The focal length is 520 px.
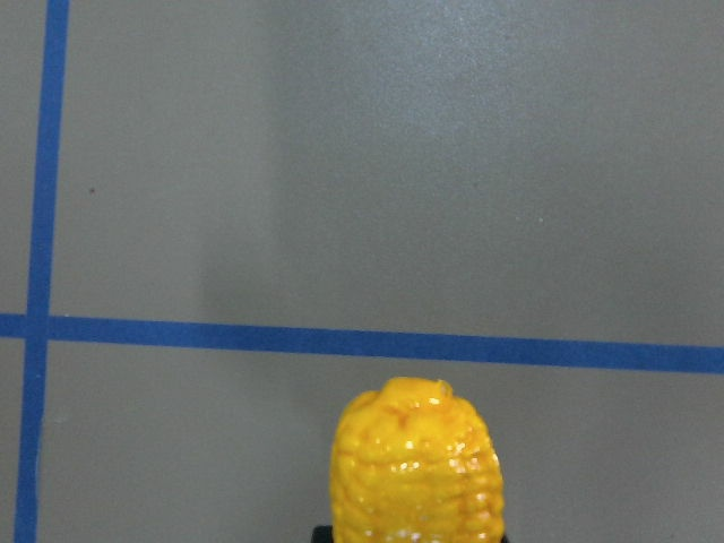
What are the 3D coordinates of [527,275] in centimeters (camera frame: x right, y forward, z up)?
(6.4, 19.9, -0.2)

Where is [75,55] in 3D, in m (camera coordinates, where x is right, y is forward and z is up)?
(-0.119, 0.218, 0.090)

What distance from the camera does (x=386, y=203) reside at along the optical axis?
8.06 inches

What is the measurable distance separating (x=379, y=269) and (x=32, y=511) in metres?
0.175

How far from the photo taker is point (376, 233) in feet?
0.672

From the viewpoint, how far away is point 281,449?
0.207m

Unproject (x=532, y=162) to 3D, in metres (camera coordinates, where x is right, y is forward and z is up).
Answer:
(0.066, 0.200, 0.042)

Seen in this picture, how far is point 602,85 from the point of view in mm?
199

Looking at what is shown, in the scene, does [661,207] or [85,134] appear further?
[85,134]

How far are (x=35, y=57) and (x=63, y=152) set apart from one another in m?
0.043

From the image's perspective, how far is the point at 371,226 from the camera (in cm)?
20.5

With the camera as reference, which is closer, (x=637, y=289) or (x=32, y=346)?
(x=637, y=289)

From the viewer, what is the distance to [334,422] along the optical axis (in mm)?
205

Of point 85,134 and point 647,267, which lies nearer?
point 647,267

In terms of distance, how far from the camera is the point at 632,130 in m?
0.197

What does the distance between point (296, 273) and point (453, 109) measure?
8.8cm

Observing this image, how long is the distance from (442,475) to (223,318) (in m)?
0.116

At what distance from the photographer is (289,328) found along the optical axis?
8.16 inches

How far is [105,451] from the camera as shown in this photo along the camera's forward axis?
0.213 metres

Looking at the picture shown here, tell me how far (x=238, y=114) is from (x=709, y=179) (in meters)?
0.182

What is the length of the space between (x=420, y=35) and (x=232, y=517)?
204mm
